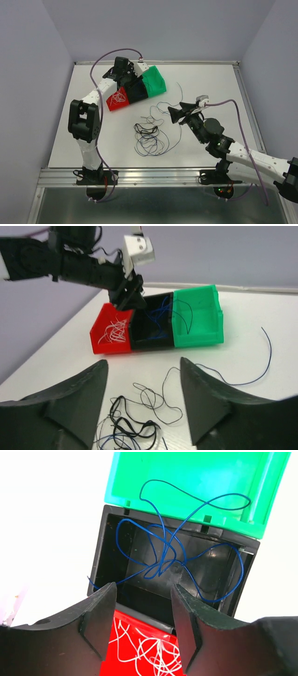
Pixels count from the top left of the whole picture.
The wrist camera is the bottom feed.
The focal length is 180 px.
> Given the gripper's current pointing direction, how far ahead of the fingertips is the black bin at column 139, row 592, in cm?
6.5 cm
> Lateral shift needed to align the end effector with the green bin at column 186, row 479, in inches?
right by 2.2 in
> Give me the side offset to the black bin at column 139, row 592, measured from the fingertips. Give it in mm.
left by 10 mm
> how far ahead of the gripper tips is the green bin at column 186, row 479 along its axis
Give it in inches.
6.6 in
